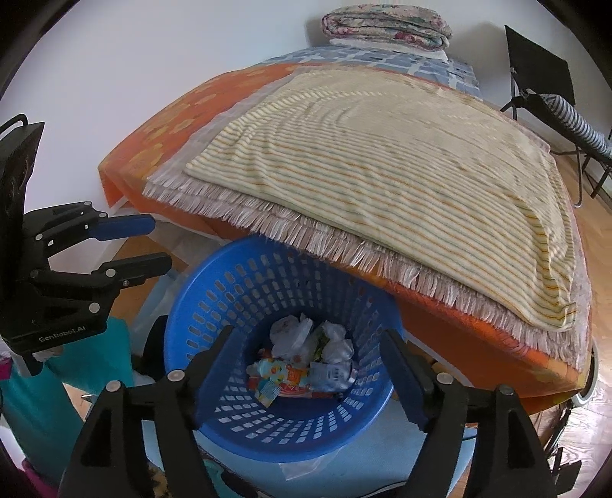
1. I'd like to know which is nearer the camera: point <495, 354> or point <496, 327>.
point <496, 327>
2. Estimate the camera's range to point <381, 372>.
203mm
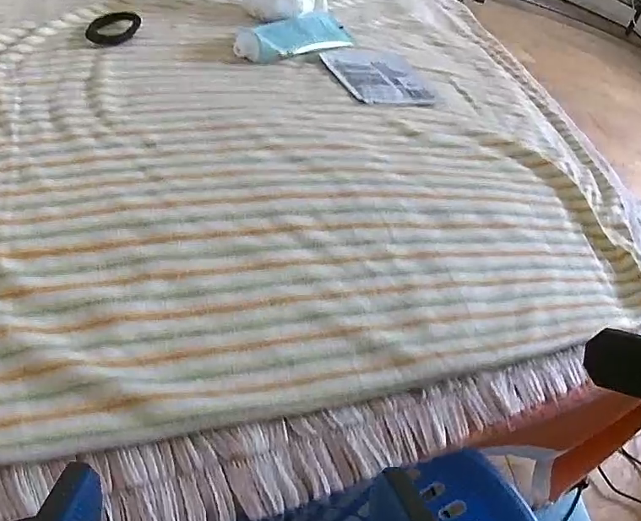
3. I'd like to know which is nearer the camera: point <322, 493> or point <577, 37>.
point <322, 493>
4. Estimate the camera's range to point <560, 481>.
505mm
